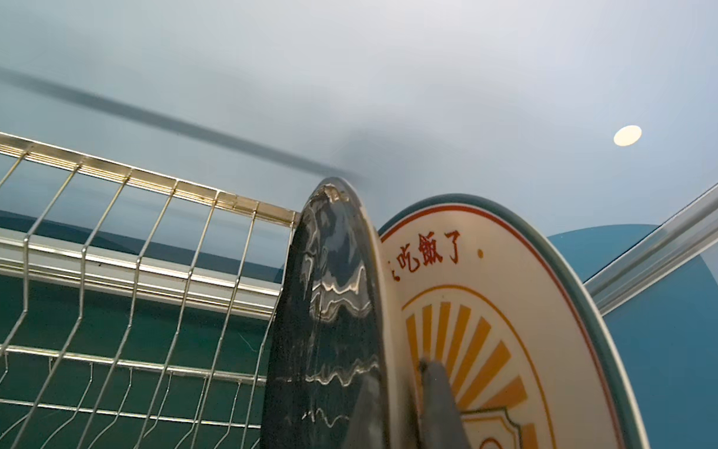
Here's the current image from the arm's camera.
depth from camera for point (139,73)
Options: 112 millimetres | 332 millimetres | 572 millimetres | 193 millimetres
332 millimetres
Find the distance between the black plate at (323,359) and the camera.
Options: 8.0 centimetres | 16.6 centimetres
16.6 centimetres
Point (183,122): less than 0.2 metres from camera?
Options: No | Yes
No
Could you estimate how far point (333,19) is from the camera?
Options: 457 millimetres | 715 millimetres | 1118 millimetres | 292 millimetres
292 millimetres
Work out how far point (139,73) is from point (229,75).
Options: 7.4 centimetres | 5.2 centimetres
7.4 centimetres
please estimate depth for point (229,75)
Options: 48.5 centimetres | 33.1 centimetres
33.1 centimetres
